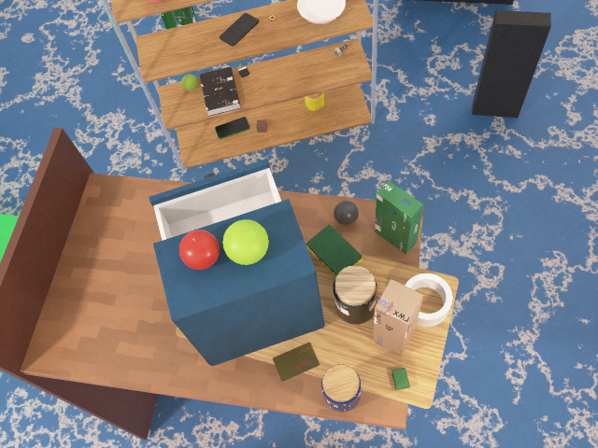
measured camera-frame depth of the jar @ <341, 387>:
1.2m.
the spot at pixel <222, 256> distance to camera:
1.1m.
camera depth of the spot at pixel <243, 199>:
1.3m.
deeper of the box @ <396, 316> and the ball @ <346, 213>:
The ball.
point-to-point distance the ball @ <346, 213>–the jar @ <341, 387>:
0.4m.
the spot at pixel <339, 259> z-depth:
1.4m.
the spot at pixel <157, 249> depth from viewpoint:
1.1m.
